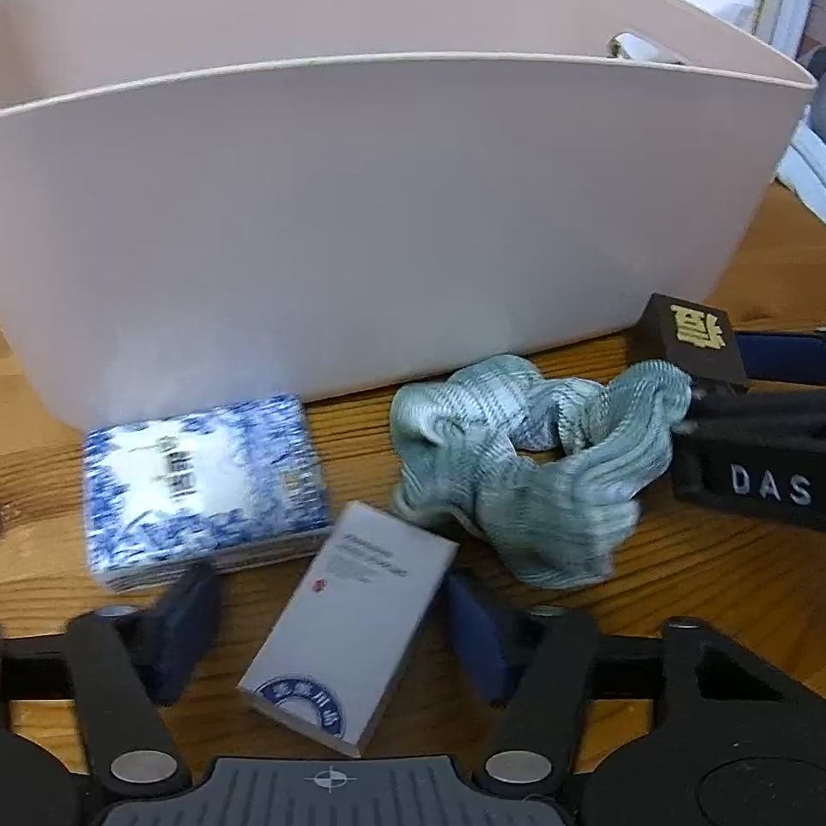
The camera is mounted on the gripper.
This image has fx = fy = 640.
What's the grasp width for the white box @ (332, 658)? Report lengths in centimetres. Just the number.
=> 3.0
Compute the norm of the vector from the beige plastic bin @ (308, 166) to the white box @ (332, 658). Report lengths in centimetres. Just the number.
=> 10.8
